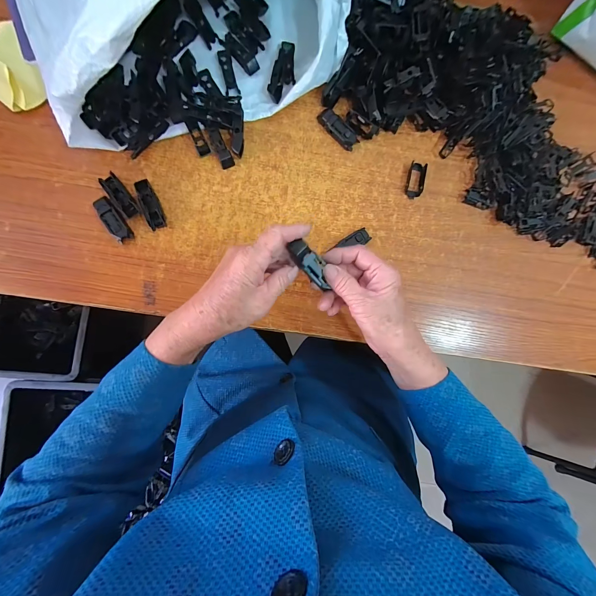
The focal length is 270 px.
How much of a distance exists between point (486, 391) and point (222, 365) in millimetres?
938

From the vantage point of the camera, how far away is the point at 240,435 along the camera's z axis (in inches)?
10.76

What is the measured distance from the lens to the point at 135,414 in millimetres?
252

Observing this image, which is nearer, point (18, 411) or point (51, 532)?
point (51, 532)

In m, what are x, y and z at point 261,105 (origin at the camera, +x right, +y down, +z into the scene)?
(-0.050, -0.265, 0.378)

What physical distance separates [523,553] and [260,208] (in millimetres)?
432

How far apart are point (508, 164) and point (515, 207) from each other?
0.06 meters

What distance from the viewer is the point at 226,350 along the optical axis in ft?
1.50

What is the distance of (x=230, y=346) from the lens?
0.46 meters

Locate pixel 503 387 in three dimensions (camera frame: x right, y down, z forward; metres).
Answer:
(0.700, 0.305, 0.934)

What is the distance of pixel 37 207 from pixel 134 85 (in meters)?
0.20

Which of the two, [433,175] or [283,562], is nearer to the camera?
[283,562]

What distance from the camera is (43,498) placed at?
0.733 feet

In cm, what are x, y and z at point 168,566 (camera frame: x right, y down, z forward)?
(-8.0, 16.6, 16.9)

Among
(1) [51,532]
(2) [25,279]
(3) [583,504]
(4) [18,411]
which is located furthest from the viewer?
(3) [583,504]

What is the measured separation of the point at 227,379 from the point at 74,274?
25.1 cm

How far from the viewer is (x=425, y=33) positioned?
0.33 m

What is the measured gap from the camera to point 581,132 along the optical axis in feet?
1.35

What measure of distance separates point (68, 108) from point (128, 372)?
30.8cm

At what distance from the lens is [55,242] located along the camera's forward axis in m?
0.36

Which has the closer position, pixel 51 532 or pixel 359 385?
pixel 51 532

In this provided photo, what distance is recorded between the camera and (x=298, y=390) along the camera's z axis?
35.7 cm

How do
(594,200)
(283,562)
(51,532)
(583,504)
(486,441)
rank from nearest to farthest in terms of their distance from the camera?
(283,562)
(51,532)
(486,441)
(594,200)
(583,504)
